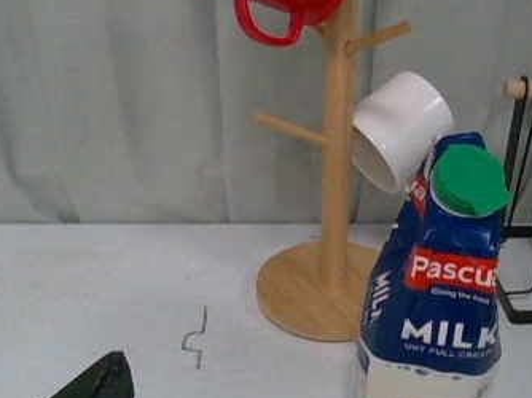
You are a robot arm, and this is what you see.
What's the horizontal offset of the milk at (434, 312) from the tool tip in this view?
Answer:
Right by 41 mm.
Would the milk at (434, 312) remain out ahead of the end effector after it moves 200 mm forward? Answer yes or no.
Answer:
No.
